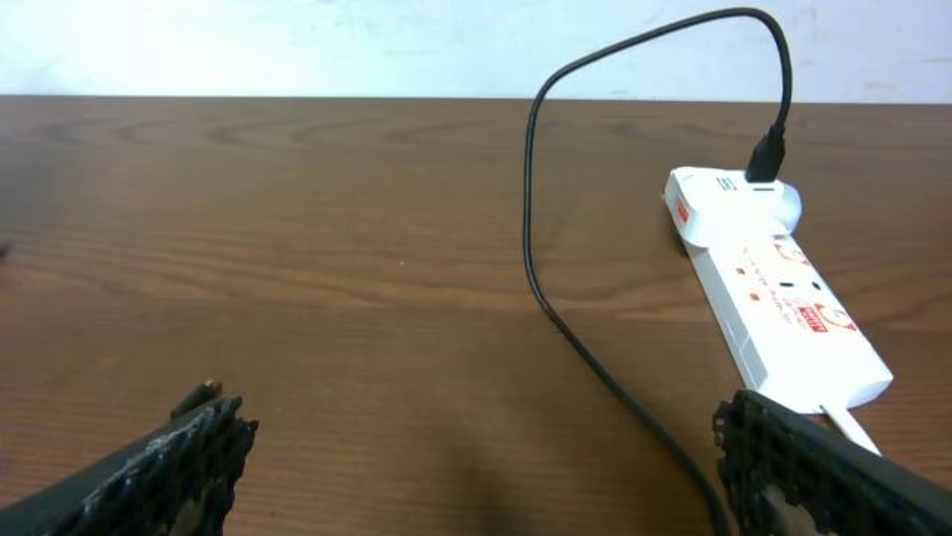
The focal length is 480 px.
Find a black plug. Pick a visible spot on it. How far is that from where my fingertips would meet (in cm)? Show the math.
Where the fingertips would meet: at (470, 443), depth ≈ 9.5 cm
Black plug: at (768, 151), depth ≈ 28.8 cm
Forward = object depth - fingertip depth = 28.8 - 9.5 = 19.3 cm
Right of the fingertips ≈ 17.8 cm
Down from the fingertips ≈ -10.4 cm
Distance = √(forward² + right² + down²) = √(19.3² + 17.8² + (-10.4)²) = 28.2 cm
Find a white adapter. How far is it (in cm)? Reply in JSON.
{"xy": [808, 362], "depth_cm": 23.4}
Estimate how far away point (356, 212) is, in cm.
38.8
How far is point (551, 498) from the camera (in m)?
0.210
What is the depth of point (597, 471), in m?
0.219
